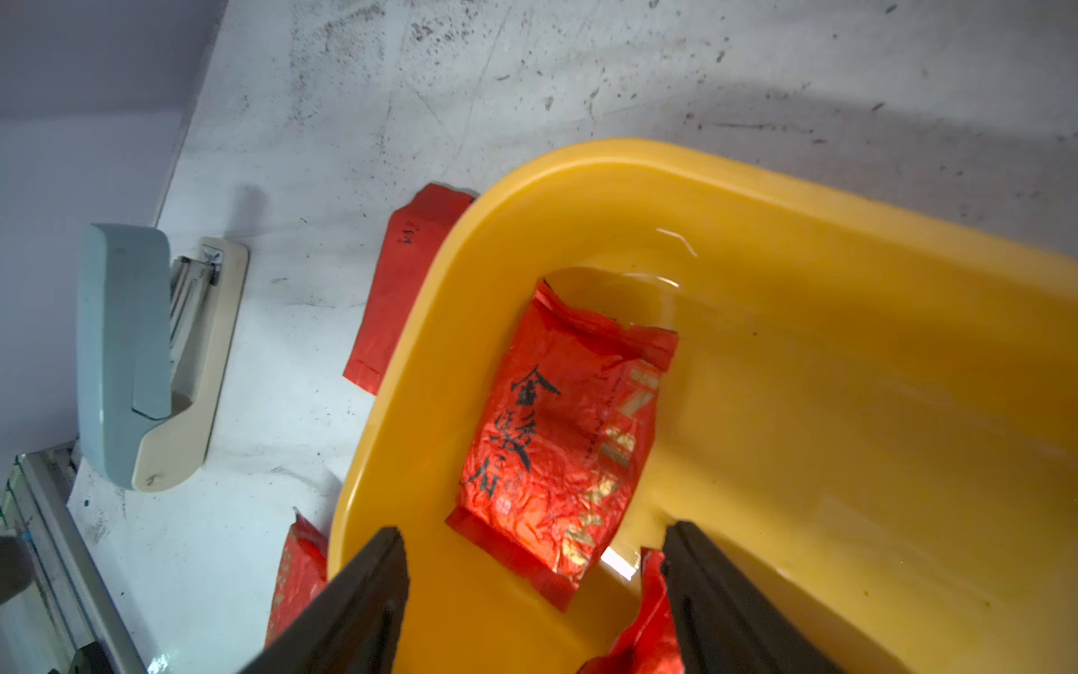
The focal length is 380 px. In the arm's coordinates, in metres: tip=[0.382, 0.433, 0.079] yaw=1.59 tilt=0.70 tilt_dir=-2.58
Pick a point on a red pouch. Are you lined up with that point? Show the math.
Red pouch: at (563, 441)
Going straight down, the gripper lands at: (579, 501)
Offset right in the image ≈ -0.005 m
Offset up in the image ≈ 0.019 m
Image right, in the arm's axes = (cos(yaw), sin(yaw)) = (cos(1.59), sin(1.59)) = (-0.019, 1.000)
Image up, in the arm's axes = (-sin(yaw), cos(yaw)) = (-1.000, -0.019)
Move = offset right × image right + offset up × image up = -0.005 × (-0.019, 1.000) + 0.019 × (-1.000, -0.019) = (-0.019, -0.005) m
Goal = tip + move = (0.382, 0.433) + (-0.019, -0.005) = (0.363, 0.428) m
Length of the move = √((-0.019)² + (-0.005)²) = 0.01965 m
Lined up (within 0.02 m)? 0.01965 < 0.02, so yes
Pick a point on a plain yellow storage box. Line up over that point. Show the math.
Plain yellow storage box: at (866, 445)
Going straight down, the gripper lands at: (579, 501)
Offset right in the image ≈ 0.084 m
Offset up in the image ≈ 0.021 m
Image right, in the arm's axes = (cos(yaw), sin(yaw)) = (cos(1.59), sin(1.59)) = (-0.019, 1.000)
Image up, in the arm's axes = (-sin(yaw), cos(yaw)) = (-1.000, -0.019)
Move = offset right × image right + offset up × image up = 0.084 × (-0.019, 1.000) + 0.021 × (-1.000, -0.019) = (-0.023, 0.084) m
Goal = tip + move = (0.382, 0.433) + (-0.023, 0.084) = (0.359, 0.517) m
Length of the move = √((-0.023)² + 0.084²) = 0.087 m
Lined up to begin with (within 0.02 m)? 0.087 ≥ 0.02, so no
